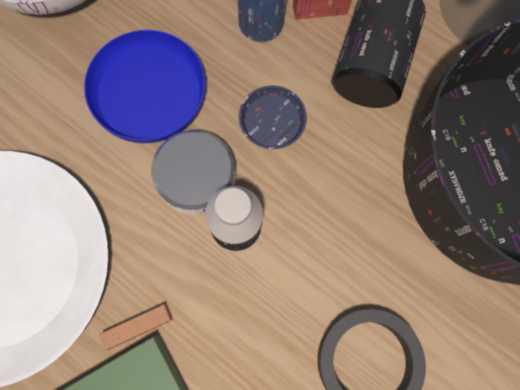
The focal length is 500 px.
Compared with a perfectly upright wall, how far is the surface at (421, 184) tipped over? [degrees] 4
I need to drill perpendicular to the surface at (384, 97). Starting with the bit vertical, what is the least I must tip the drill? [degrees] 90
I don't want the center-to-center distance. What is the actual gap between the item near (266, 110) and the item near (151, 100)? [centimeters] 4.0
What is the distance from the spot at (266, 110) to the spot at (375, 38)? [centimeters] 13.7
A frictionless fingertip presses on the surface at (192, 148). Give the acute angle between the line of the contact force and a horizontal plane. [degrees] 90
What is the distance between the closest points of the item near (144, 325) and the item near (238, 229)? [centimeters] 7.9
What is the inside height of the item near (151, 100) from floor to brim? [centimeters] 2.3
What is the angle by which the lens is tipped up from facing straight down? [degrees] 14
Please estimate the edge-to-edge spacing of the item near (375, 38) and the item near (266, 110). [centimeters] 3.8
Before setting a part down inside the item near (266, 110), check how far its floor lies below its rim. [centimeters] 1.0
